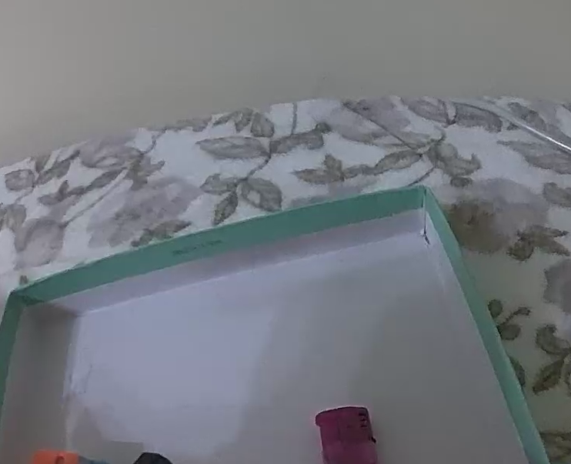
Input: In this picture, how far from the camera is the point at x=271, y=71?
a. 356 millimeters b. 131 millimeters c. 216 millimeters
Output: a
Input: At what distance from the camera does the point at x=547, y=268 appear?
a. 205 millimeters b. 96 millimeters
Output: a
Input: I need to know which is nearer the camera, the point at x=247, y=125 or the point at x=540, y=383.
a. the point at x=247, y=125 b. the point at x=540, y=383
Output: b
